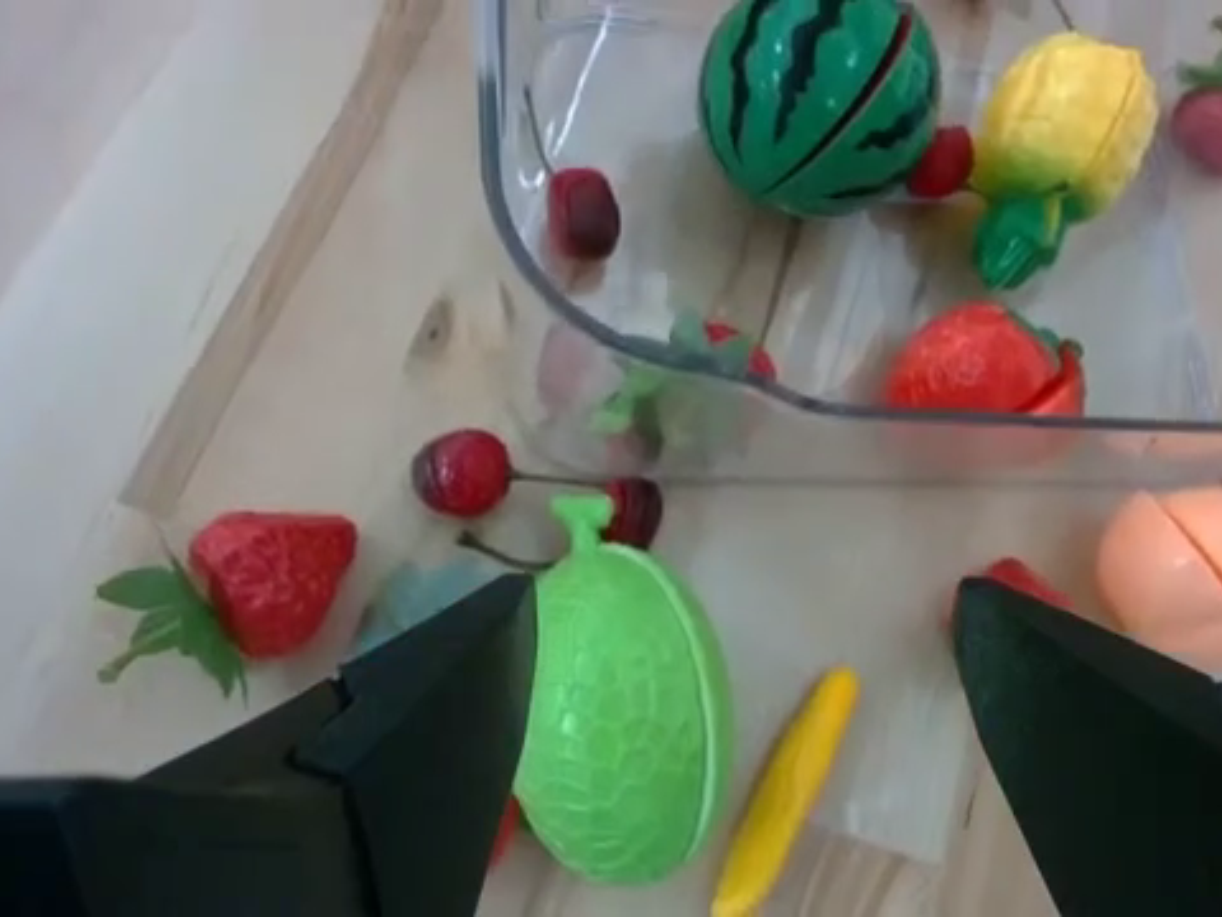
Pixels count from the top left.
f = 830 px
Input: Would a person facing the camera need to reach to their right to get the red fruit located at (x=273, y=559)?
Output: yes
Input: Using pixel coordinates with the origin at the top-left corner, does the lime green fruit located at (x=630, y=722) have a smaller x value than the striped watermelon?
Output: yes
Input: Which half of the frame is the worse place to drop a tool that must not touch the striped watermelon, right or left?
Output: right
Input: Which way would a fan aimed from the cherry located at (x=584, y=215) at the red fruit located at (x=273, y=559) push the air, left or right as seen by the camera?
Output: left
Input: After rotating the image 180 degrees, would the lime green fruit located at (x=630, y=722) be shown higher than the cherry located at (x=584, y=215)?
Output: yes
